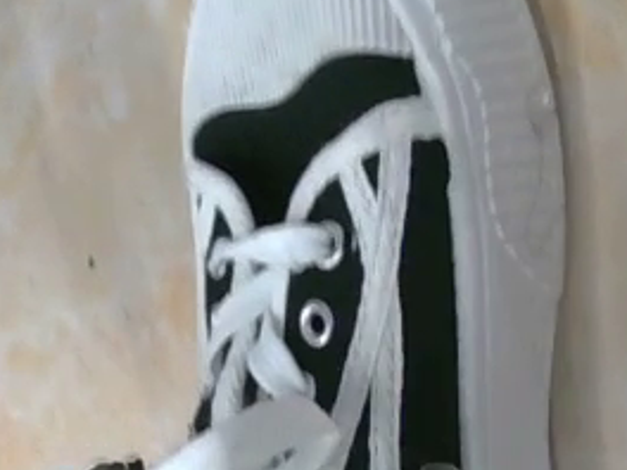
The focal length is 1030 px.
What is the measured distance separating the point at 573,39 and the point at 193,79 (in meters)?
0.085

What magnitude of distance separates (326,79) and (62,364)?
218 millimetres

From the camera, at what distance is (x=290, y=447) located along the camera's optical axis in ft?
0.615

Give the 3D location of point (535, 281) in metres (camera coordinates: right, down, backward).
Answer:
(0.045, 0.010, -0.207)

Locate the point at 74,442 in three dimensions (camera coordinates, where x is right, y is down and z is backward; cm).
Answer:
(-9.1, 8.0, -38.6)

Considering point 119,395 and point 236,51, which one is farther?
point 119,395

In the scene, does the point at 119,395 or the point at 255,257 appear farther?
the point at 119,395

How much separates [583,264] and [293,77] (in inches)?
2.84

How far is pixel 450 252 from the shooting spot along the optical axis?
7.68 inches

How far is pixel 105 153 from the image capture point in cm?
34.7

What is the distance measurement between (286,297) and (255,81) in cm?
4.9

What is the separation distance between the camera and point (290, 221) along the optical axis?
0.206m

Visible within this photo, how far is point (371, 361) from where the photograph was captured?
0.621ft

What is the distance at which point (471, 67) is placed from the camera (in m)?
0.198

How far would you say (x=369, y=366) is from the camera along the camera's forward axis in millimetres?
189

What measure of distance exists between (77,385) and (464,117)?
0.230m

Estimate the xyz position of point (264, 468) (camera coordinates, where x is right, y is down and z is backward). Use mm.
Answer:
(-9, 44, -188)

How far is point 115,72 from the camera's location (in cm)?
33.7

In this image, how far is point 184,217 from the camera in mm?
318

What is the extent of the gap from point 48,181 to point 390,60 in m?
0.211
